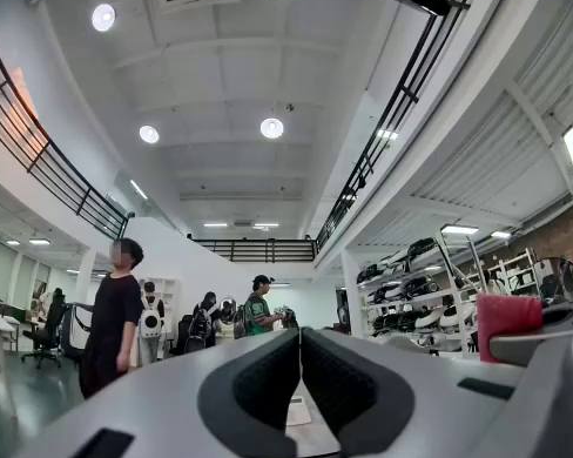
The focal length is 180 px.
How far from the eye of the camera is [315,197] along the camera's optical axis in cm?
589.8

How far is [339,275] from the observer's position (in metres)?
6.169

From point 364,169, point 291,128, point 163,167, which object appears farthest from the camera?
point 163,167

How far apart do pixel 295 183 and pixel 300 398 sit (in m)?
6.379

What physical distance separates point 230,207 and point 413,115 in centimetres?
669.2

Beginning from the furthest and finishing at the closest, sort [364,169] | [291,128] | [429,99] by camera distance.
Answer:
[291,128], [364,169], [429,99]

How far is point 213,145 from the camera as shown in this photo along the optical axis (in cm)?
492.7

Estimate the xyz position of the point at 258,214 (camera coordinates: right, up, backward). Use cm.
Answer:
(-115.6, 62.3, -741.9)

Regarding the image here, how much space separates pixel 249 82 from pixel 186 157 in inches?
120.12

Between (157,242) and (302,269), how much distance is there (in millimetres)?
4291

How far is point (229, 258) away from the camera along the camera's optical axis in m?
5.629

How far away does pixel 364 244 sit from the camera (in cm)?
382.3

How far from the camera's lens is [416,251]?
1737mm

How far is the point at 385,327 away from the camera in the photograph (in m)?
2.172

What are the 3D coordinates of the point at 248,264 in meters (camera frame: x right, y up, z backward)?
(-1.237, -1.146, -5.588)

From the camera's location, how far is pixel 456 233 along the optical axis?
259.7 cm

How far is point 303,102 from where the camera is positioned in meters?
4.004

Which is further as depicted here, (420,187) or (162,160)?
(162,160)

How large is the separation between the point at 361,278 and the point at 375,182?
1.715m

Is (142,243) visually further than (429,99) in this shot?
Yes

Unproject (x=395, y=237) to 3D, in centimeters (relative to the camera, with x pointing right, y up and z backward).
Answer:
(250.6, -17.3, -368.7)

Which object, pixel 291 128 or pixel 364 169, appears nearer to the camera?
pixel 364 169

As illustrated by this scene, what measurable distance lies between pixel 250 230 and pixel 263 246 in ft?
5.690
